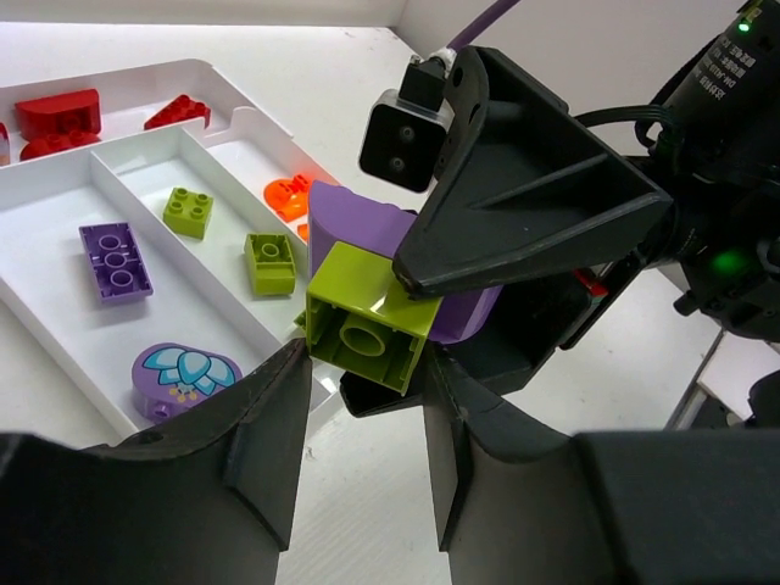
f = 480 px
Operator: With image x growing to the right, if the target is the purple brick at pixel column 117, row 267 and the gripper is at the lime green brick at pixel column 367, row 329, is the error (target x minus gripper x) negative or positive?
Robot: negative
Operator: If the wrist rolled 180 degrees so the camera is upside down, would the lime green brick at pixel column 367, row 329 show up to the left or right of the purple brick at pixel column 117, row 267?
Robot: left
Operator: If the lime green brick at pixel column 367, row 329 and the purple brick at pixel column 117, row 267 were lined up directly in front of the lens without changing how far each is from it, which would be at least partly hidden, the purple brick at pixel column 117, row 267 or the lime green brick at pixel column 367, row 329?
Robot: the purple brick
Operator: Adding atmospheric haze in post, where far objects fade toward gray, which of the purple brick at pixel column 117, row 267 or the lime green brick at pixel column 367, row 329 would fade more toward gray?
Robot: the purple brick
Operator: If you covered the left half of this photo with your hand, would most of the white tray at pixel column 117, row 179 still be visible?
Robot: no
